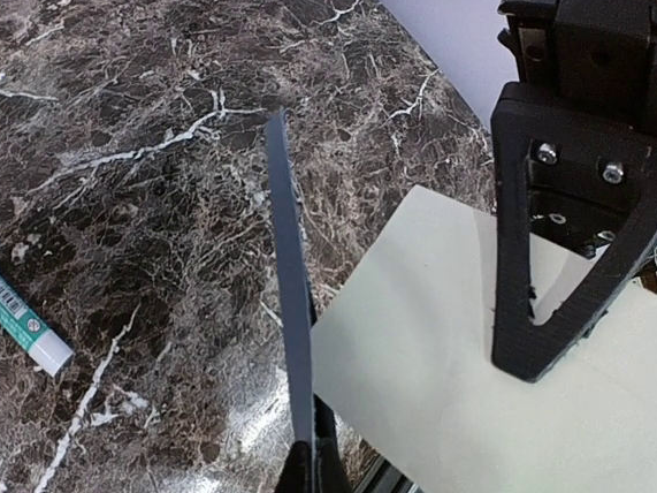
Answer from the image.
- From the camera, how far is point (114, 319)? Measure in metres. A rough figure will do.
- 0.25 m.
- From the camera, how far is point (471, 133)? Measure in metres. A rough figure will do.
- 0.57 m.
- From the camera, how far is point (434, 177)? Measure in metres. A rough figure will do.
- 0.48 m.
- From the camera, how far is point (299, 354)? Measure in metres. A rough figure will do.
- 0.11 m.
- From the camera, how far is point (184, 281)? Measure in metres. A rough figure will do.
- 0.28 m.
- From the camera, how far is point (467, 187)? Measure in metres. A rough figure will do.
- 0.52 m.
